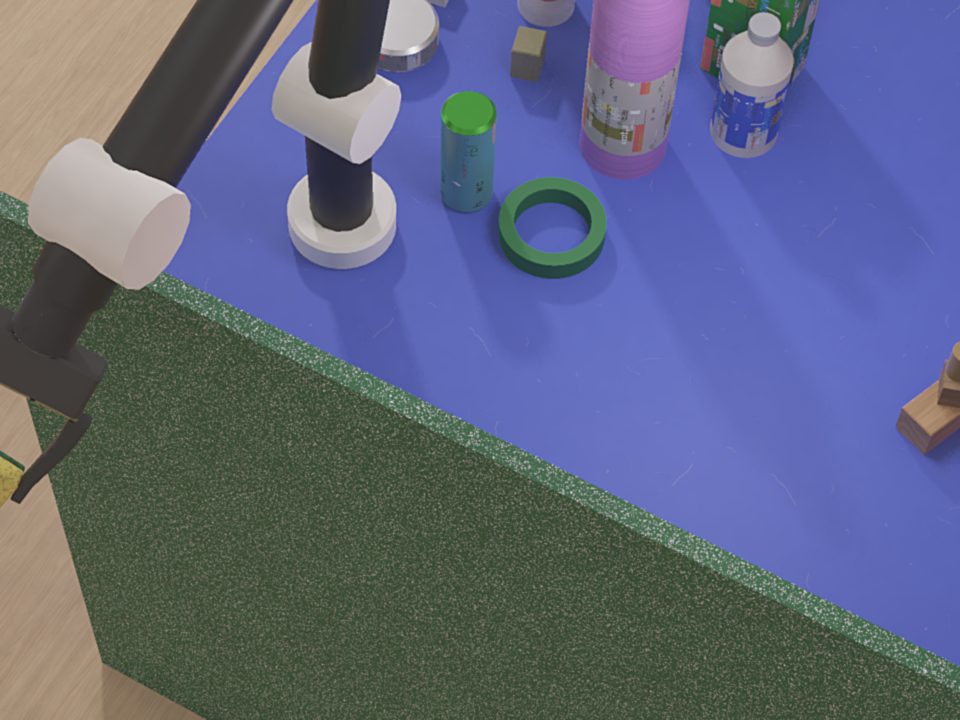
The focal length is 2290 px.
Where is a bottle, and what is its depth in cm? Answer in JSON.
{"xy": [752, 89], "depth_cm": 221.6}
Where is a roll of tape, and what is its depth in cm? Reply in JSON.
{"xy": [557, 195], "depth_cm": 226.3}
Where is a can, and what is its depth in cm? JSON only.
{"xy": [467, 151], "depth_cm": 217.5}
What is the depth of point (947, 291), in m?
2.231
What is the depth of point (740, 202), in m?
2.280
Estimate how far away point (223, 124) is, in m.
2.316
